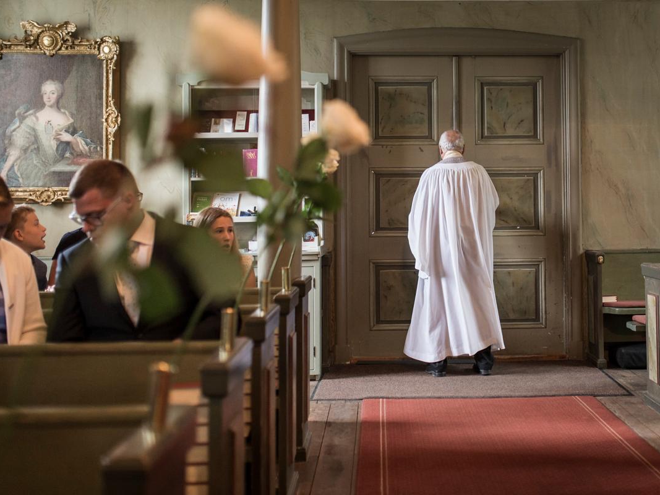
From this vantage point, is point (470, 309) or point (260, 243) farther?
point (470, 309)

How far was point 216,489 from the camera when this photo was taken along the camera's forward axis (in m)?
1.64

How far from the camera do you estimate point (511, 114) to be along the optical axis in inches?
253

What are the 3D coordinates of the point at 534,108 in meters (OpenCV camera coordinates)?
(1.74, -1.18, 6.44)

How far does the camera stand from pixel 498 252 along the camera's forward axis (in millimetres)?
6430

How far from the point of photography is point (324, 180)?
1.29 meters

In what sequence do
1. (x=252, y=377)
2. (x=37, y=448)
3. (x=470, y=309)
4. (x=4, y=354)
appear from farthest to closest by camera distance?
(x=470, y=309) > (x=252, y=377) > (x=4, y=354) > (x=37, y=448)

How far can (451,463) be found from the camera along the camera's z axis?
3602 mm

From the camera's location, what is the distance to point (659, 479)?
3299 mm

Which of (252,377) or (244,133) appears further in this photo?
(244,133)

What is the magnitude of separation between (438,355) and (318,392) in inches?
40.2

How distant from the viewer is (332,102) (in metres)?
1.17

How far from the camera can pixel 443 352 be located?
18.7 ft

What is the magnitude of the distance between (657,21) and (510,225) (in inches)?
82.2

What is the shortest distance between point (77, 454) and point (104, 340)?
3.58ft

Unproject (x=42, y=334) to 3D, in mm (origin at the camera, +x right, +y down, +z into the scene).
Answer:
(-953, 288, 2505)

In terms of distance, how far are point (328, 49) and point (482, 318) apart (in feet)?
8.32

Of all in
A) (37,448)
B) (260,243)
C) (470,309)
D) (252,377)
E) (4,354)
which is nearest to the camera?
(37,448)

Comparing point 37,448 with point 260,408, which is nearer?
point 37,448

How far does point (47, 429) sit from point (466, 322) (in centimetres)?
445

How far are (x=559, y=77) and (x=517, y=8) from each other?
2.21ft

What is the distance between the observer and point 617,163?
637cm

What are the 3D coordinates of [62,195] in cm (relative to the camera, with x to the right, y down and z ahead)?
(-218, -42, 615)
